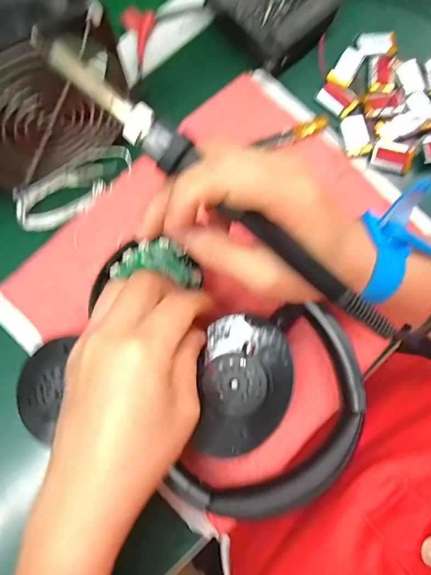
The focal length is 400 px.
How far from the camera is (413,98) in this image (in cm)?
32.8

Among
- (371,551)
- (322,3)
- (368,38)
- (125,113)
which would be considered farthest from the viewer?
(368,38)

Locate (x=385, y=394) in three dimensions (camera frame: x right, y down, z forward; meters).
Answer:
(0.142, 0.089, 0.337)

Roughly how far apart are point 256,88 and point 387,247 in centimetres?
18.6

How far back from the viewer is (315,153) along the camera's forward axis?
32.2cm

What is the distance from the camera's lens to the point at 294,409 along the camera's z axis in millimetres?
283

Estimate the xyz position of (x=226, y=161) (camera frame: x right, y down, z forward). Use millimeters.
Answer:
(5, -53, 171)

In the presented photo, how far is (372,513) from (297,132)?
0.267 m

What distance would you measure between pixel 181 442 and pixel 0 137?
0.215m

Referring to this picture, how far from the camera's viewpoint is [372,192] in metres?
0.311

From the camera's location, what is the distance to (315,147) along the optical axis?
323 mm

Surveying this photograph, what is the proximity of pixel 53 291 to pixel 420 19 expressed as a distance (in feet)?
1.347

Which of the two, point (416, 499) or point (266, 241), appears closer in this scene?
point (266, 241)

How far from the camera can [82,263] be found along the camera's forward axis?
0.297 meters

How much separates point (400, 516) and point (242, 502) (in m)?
0.088

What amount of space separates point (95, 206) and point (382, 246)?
0.205 m

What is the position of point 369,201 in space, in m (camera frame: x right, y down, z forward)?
(0.118, -0.066, 0.309)

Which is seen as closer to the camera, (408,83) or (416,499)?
(416,499)

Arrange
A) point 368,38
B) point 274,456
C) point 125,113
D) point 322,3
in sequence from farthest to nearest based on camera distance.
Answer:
1. point 368,38
2. point 322,3
3. point 274,456
4. point 125,113

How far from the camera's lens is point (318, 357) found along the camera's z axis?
288 millimetres

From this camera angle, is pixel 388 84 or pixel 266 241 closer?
pixel 266 241

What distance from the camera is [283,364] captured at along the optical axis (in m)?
0.263

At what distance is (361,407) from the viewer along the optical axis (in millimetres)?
255
